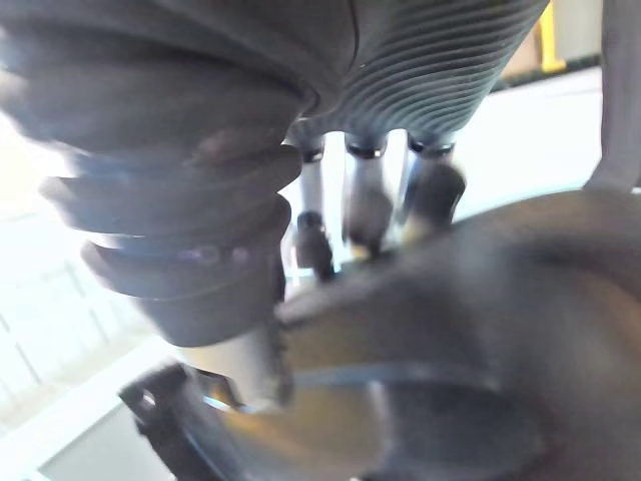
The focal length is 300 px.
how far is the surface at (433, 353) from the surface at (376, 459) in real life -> That's roughly 0.080 m.
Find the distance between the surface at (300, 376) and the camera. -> I'd say 0.099 m.
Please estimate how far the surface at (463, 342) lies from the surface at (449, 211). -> About 0.050 m apart.
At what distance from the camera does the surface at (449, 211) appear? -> It's 0.118 m away.
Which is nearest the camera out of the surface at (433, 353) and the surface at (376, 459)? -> The surface at (433, 353) is closer.
